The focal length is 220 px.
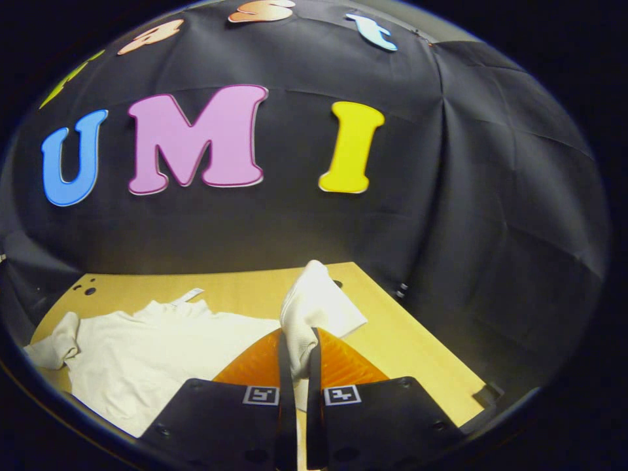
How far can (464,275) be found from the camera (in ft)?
1.93

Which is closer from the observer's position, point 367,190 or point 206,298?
point 206,298

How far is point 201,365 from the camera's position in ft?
0.90

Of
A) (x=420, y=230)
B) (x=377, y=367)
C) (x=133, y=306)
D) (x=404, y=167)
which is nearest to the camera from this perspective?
(x=377, y=367)

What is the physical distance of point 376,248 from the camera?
2.550ft

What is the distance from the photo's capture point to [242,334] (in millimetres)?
377

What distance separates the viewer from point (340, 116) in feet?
1.61

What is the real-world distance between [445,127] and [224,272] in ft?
3.36

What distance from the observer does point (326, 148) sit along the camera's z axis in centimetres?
53.3

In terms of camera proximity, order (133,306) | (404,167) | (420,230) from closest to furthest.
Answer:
1. (133,306)
2. (404,167)
3. (420,230)

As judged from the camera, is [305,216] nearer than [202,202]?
No

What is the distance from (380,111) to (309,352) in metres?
0.69

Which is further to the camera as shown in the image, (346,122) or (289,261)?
(289,261)

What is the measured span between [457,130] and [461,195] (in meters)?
0.29

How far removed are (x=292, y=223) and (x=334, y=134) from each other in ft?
1.05

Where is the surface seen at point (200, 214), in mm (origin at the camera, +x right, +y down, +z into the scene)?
(-311, -67, 519)

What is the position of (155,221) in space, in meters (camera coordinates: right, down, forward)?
(-0.455, -0.050, 0.482)

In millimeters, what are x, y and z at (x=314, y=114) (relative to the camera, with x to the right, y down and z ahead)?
(8, -365, 473)

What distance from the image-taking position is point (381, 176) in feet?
2.07

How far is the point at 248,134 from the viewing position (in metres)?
0.45

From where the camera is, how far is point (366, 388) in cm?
6.2

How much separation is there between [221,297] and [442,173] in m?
0.89

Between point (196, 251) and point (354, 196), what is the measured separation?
0.52 m
